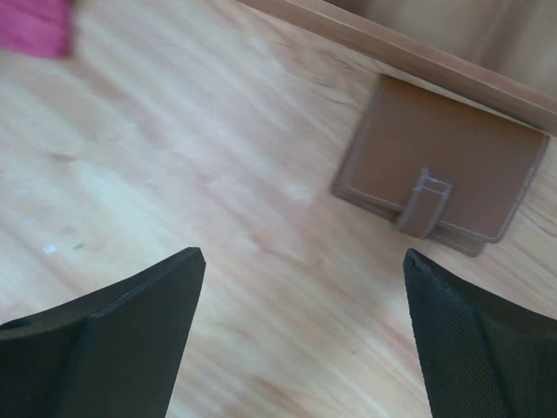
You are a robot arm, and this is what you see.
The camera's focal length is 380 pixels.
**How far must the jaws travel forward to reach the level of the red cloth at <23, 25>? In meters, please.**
about 0.17 m

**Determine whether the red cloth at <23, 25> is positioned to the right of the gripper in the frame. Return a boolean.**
false

